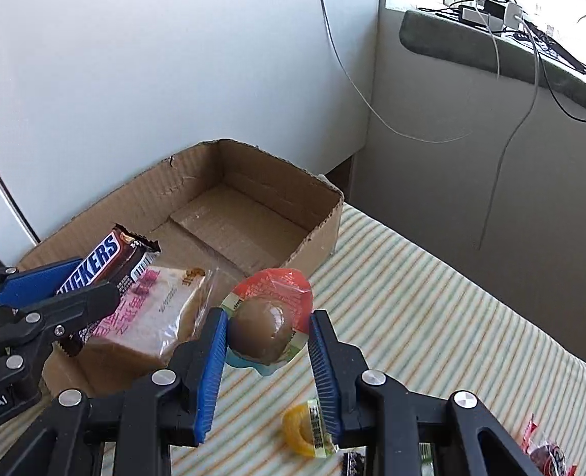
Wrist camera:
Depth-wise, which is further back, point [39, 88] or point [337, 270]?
point [337, 270]
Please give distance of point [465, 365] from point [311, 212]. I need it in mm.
192
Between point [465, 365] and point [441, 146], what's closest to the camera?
point [465, 365]
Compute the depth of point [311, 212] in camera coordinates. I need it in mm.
287
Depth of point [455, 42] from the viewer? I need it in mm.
402
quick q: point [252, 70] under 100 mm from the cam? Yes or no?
No.
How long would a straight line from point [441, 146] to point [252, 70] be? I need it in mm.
390
